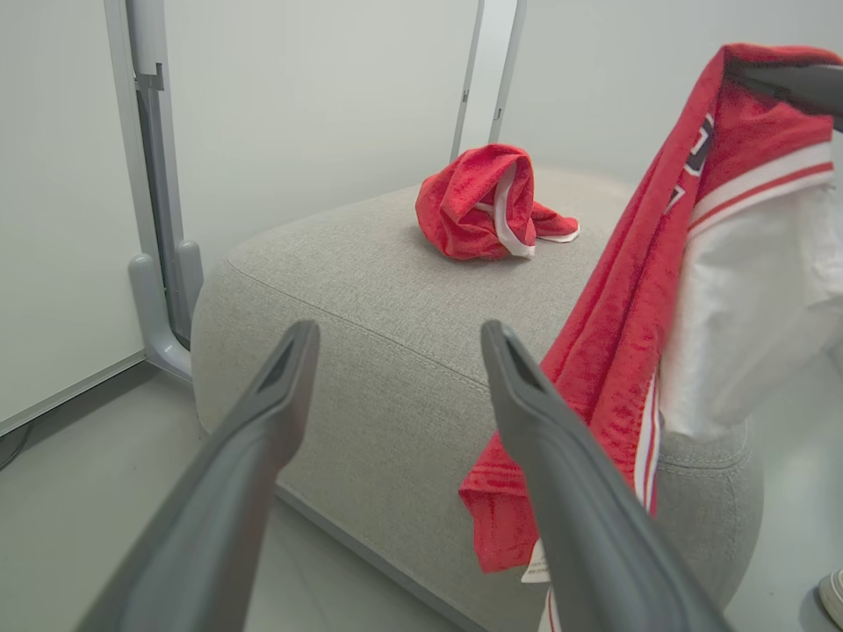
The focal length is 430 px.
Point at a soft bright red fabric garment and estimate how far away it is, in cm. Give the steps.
Location: (455, 204)
Endpoints: (454, 161), (520, 256)
Size in pixels = √((520 - 454)² + (256 - 161)²) = 116 px
Real size ≈ 11.1 cm
Depth = focal length × real size / size in pixels = 430 × 11.1 / 116 = 41.1 cm
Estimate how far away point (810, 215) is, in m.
0.168
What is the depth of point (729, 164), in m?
0.187
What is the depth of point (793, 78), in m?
0.172
